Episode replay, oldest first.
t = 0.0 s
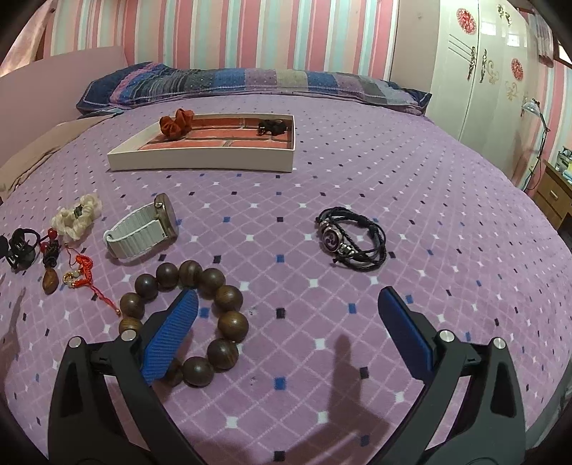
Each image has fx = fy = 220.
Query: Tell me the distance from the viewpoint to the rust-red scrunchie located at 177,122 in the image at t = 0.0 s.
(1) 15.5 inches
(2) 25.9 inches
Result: (1) 15.5 inches
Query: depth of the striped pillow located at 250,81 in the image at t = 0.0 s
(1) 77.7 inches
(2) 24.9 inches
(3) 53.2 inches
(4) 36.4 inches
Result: (4) 36.4 inches
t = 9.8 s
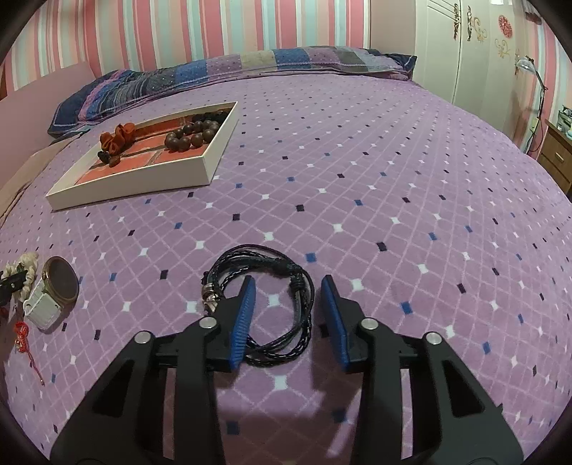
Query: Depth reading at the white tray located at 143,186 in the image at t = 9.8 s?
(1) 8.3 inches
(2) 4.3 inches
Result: (1) 8.3 inches
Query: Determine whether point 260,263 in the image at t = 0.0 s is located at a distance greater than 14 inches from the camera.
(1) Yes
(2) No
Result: (2) No
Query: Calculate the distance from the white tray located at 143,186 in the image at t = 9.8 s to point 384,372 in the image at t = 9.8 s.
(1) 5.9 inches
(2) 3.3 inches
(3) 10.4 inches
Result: (3) 10.4 inches
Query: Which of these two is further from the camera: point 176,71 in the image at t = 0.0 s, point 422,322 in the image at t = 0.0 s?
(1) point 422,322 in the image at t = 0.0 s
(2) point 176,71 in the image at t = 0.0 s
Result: (2) point 176,71 in the image at t = 0.0 s
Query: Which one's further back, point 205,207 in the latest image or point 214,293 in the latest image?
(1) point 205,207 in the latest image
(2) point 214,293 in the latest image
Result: (1) point 205,207 in the latest image
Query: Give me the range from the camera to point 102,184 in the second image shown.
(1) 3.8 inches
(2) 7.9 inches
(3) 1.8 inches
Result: (2) 7.9 inches
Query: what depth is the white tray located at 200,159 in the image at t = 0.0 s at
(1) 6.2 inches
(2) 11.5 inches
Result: (2) 11.5 inches
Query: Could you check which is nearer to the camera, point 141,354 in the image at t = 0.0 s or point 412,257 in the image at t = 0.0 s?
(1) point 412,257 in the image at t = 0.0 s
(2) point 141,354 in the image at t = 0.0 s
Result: (2) point 141,354 in the image at t = 0.0 s
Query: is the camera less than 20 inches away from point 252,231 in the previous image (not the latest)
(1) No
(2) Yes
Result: (2) Yes
